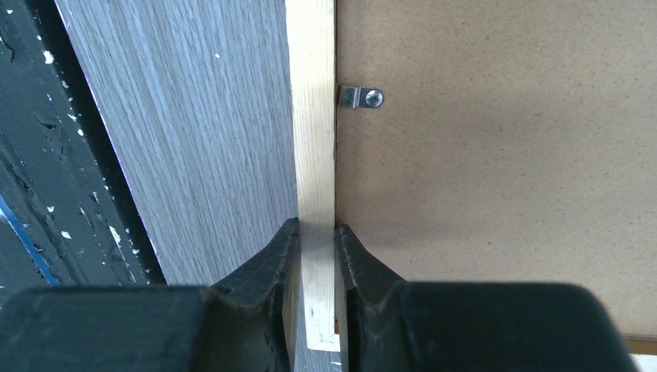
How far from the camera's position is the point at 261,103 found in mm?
135

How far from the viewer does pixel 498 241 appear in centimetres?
14.8

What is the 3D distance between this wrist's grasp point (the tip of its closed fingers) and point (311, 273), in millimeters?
23

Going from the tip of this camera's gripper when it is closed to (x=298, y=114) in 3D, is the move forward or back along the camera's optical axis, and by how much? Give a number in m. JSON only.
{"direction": "back", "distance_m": 0.033}

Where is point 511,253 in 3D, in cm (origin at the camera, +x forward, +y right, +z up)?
(15.1, 8.5, -2.9)

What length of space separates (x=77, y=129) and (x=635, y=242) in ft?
0.81

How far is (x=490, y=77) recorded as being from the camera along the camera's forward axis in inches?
4.49

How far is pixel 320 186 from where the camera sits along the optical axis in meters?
0.13

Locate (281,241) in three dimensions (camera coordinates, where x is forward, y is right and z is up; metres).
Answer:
(0.118, -0.015, -0.018)

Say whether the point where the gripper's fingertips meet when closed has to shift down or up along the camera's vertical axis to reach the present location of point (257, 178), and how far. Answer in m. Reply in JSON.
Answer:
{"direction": "up", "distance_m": 0.023}

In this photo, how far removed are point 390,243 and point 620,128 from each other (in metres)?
0.10

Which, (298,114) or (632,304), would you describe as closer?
(298,114)

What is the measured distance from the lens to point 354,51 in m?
0.11

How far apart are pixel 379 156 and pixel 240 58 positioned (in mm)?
65

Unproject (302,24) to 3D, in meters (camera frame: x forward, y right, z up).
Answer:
(0.103, -0.007, 0.051)

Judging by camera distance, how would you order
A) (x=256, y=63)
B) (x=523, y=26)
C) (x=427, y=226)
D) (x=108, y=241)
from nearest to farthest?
(x=523, y=26) < (x=256, y=63) < (x=427, y=226) < (x=108, y=241)

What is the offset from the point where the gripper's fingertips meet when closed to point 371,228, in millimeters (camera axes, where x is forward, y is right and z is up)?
(2, 24, 1)

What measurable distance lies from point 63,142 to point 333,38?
133mm

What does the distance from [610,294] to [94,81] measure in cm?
25.0

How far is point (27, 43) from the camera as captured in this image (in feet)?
0.43

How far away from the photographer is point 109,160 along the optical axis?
0.512ft

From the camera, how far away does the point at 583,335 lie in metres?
0.03

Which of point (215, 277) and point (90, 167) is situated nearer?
point (90, 167)

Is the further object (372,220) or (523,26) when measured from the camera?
(372,220)

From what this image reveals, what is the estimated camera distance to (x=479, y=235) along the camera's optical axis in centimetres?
14.8

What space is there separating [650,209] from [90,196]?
0.25 metres

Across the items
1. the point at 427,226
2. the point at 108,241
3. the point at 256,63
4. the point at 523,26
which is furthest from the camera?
the point at 108,241
